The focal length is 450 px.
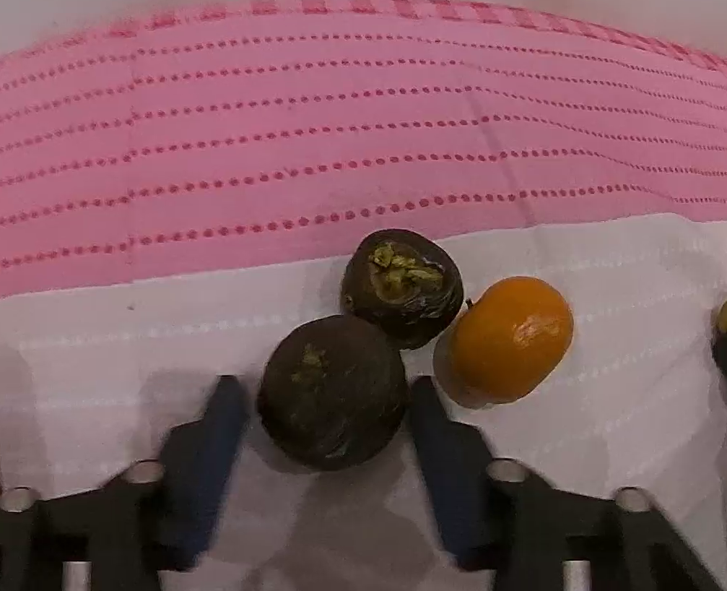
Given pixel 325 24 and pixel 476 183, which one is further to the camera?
pixel 325 24

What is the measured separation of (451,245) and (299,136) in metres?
0.061

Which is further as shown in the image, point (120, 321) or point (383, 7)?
point (383, 7)

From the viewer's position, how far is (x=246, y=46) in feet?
0.510

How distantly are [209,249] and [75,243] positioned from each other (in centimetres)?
4.6

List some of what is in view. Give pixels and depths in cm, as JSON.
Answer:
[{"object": "pale cloth", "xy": [620, 433], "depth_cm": 11.6}, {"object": "dark brown round fruit", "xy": [331, 412], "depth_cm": 9.1}]

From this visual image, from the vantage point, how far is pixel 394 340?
4.38 inches

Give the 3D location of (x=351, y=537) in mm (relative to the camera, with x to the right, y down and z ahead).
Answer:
(-2, 60, 100)

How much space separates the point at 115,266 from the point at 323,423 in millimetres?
78

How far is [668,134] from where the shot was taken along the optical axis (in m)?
0.171

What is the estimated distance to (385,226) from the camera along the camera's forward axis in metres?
0.132

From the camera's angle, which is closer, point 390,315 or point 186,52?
point 390,315

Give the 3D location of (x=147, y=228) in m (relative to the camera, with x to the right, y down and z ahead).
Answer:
(-0.065, -0.020, 0.123)

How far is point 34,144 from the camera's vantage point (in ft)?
0.424

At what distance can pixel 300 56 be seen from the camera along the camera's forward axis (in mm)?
156

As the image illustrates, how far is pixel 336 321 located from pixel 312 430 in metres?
0.026

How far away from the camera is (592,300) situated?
13.1 centimetres

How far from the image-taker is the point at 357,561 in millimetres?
98
